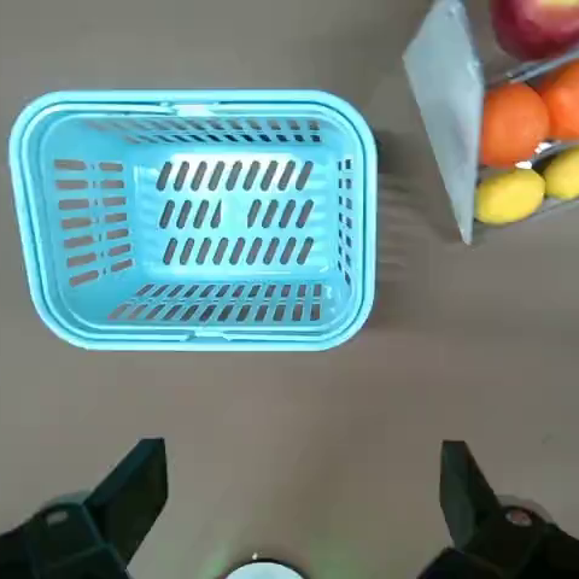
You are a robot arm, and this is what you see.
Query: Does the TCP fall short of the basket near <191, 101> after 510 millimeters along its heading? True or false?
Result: false
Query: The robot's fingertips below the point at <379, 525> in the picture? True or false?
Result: false
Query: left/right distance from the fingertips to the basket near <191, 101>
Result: left: 11.6 centimeters
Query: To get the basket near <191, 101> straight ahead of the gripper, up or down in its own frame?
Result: up
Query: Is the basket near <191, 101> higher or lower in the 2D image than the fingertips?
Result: higher
